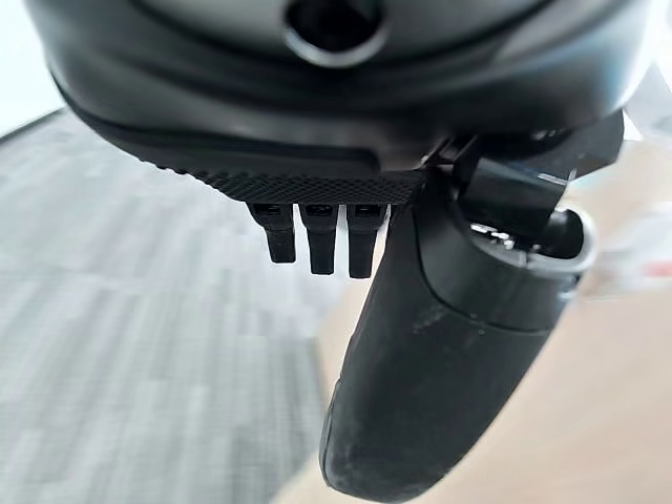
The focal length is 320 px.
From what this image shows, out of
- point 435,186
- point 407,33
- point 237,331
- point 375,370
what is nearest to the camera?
point 407,33

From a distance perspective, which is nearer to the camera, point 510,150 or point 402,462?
point 510,150

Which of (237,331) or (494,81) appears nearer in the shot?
(494,81)

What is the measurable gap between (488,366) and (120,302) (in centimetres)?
102.2

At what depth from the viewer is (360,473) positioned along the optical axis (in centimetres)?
10.1

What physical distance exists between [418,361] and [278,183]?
0.056 metres

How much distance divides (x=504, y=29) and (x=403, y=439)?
0.092 meters

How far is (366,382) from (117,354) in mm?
870

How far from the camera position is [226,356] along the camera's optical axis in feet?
2.914

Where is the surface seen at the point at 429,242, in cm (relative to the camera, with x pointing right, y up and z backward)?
(1.6, 0.4, -6.2)

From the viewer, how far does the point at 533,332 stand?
0.060 meters

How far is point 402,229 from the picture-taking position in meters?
0.069

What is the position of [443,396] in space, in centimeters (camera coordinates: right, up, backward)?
(2.2, -3.2, -7.6)

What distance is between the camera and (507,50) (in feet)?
0.128

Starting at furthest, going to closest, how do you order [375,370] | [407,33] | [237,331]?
[237,331], [375,370], [407,33]

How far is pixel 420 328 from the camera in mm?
69

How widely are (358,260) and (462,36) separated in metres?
0.148

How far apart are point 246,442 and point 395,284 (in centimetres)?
81.4

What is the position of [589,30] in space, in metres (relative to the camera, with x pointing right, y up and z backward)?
(0.029, 0.028, -0.037)

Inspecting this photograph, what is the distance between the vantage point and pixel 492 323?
0.062 m

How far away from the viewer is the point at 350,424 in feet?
0.315

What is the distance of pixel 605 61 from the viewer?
0.040 m

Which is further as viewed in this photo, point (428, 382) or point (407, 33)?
point (428, 382)
